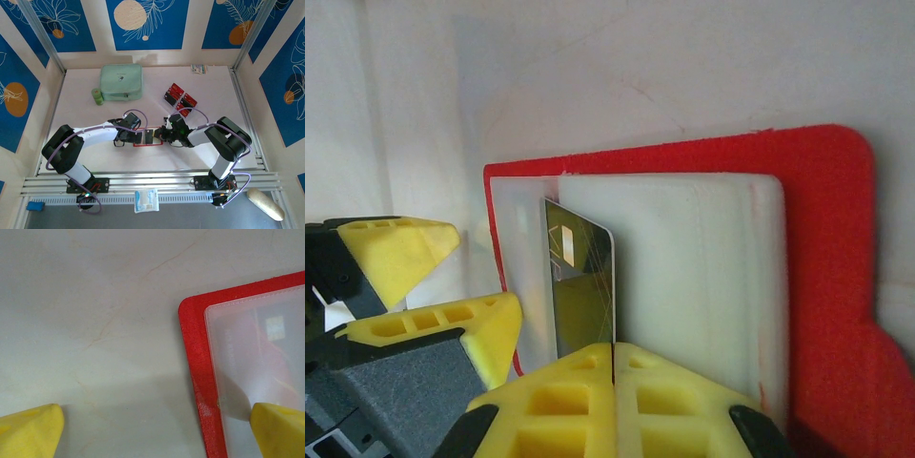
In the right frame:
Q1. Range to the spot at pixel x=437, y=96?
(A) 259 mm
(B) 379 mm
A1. A

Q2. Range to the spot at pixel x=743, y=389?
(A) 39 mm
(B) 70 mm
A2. B

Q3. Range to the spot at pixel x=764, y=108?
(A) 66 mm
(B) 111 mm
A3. A

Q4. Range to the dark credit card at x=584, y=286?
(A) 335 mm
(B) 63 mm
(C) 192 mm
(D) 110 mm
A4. D

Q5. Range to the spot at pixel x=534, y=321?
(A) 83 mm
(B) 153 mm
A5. B

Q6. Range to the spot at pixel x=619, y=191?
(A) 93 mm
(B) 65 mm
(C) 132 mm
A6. A

